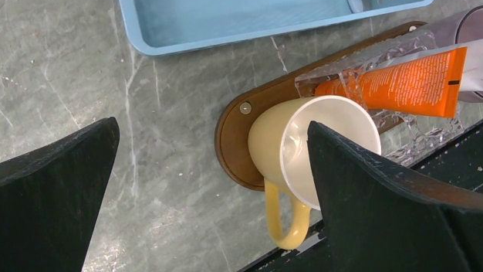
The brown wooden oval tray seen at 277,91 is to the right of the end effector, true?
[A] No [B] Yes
[B]
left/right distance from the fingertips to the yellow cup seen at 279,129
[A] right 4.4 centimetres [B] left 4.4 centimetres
[A]
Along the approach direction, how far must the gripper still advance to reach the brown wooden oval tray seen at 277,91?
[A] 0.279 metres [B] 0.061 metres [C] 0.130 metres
[C]
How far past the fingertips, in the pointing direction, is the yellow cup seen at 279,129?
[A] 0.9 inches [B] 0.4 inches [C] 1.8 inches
[C]
